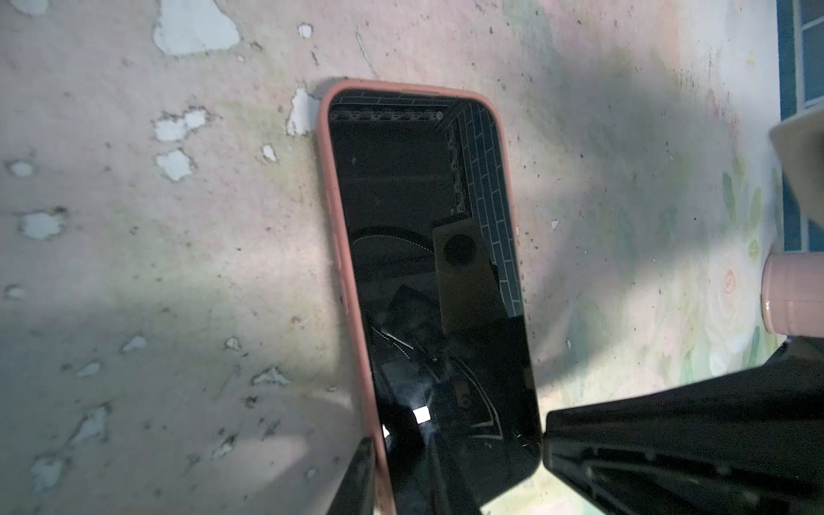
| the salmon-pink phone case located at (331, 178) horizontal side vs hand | left |
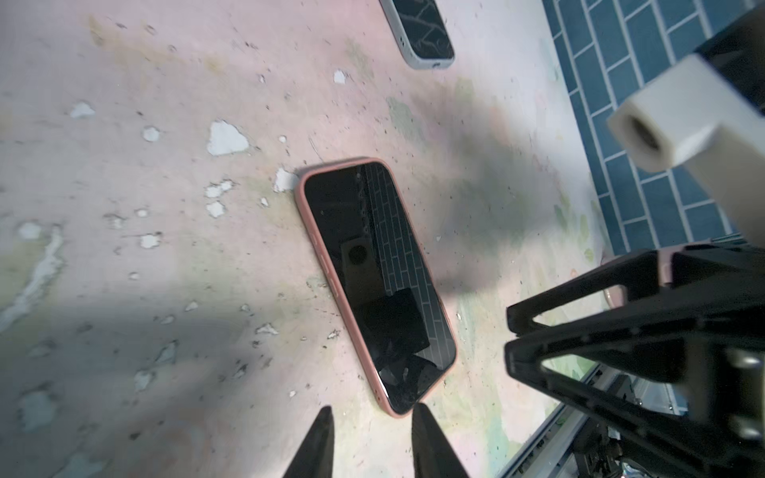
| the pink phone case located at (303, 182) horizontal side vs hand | left |
